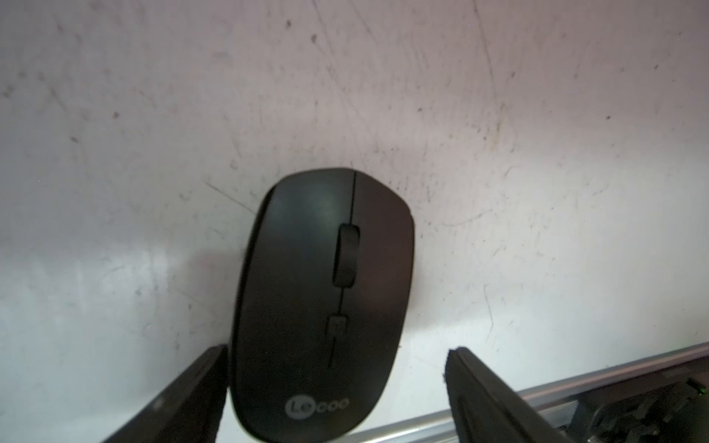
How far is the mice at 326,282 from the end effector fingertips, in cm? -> 3.6 centimetres
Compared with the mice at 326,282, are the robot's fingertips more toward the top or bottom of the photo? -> bottom
